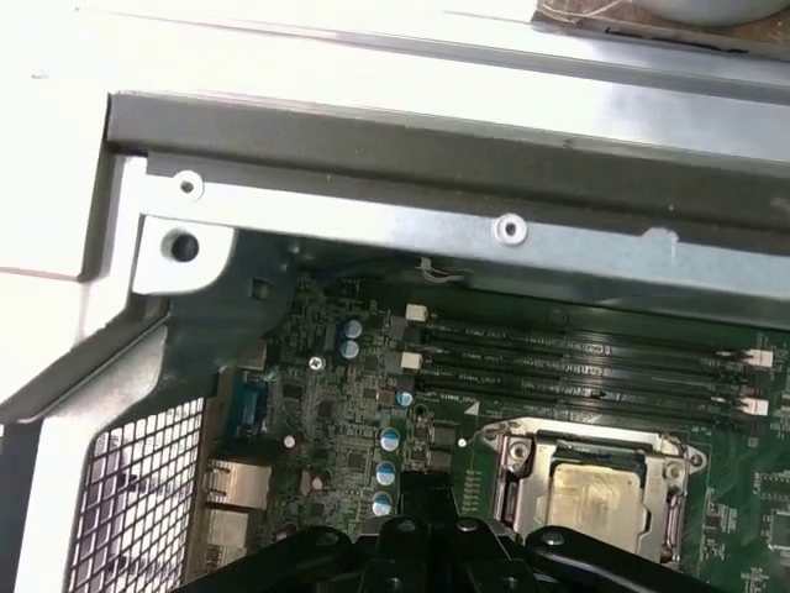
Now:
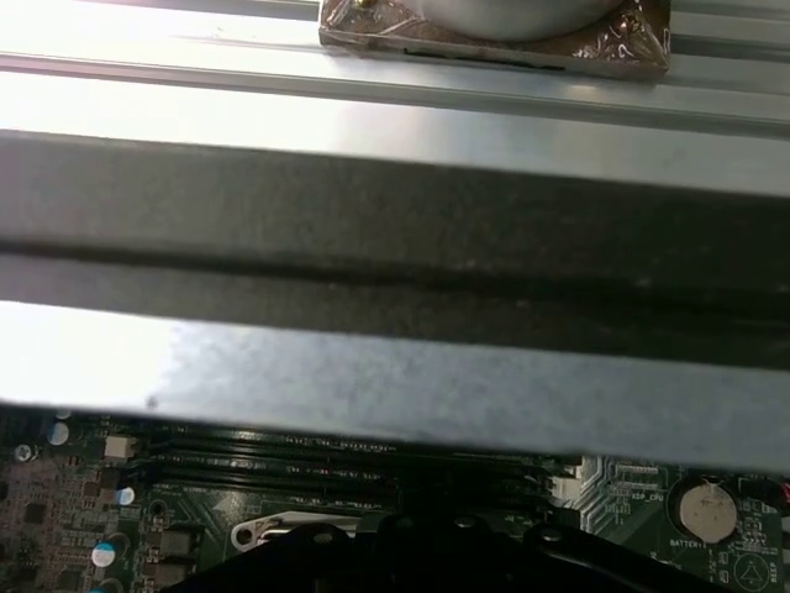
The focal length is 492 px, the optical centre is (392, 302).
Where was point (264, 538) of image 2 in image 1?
[504, 436]
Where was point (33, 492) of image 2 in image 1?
[323, 394]
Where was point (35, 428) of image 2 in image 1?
[319, 345]
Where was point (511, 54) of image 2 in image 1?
[705, 38]
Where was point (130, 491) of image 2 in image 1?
[408, 395]
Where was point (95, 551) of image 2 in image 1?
[383, 439]
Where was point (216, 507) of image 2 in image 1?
[467, 411]
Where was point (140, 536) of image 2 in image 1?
[407, 431]
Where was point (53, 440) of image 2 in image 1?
[347, 354]
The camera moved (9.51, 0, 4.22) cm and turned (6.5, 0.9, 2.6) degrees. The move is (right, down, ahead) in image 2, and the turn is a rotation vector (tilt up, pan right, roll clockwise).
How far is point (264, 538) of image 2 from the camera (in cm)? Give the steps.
Same point in image 1: (504, 436)
Lens distortion: small
Without the rotation = (504, 436) rotated by (-6.5, -0.9, -2.6) degrees = (507, 492)
Shift in x = 507 - 264 = 243 px
Pixels from centre = 507 - 392 = 115 px
Depth = (focal length · move right - pixels from centre · move ahead) / shift = (492 · 9.51 - 115 · 4.22) / 243 = (4678.92 - 485.3) / 243 = 4193.62 / 243 = 17.3 cm
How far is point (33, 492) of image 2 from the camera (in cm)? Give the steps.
Same point in image 1: (323, 394)
Lens distortion: small
Without the rotation = (323, 394) rotated by (-6.5, -0.9, -2.6) degrees = (319, 457)
Shift in x = 319 - 33 = 286 px
Pixels from centre = 319 - 392 = -73 px
Depth = (focal length · move right - pixels from centre · move ahead) / shift = (492 · 9.51 - (-73) · 4.22) / 286 = (4678.92 - (-308.06)) / 286 = 4986.98 / 286 = 17.4 cm
